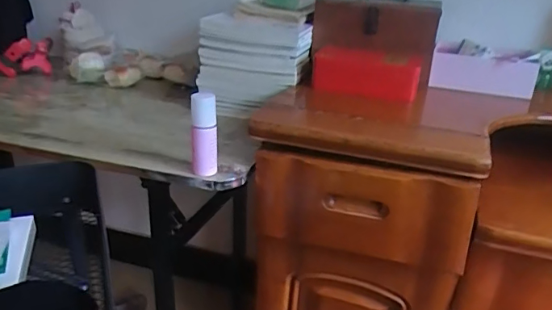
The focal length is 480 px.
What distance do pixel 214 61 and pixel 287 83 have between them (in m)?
0.168

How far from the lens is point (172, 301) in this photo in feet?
5.084

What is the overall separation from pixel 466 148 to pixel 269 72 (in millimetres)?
446

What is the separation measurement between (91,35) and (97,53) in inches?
1.85

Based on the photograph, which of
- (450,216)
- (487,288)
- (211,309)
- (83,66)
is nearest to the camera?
(450,216)

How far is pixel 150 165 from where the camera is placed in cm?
81.0

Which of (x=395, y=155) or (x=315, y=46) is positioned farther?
(x=315, y=46)

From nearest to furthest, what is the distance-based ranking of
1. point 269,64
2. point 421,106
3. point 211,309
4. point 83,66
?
point 269,64
point 421,106
point 83,66
point 211,309

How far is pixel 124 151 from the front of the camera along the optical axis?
0.844m

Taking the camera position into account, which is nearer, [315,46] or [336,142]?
[336,142]

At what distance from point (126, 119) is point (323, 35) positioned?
0.488m

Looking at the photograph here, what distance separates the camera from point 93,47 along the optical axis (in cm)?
127.0

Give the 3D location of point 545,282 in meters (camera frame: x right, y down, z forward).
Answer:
(0.424, 0.200, 0.755)

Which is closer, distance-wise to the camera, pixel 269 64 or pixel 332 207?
pixel 332 207

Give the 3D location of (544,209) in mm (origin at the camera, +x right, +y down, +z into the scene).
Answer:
(461, 94, 825)

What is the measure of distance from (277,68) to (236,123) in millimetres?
160

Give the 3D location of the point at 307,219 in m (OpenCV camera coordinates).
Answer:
(0.052, 0.108, 0.811)

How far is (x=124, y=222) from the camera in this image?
1.717m

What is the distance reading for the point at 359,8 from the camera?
41.66 inches

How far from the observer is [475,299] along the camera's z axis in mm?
807

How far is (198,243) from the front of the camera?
5.369 feet

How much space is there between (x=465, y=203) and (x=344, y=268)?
258 millimetres

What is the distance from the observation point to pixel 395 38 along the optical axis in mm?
1095
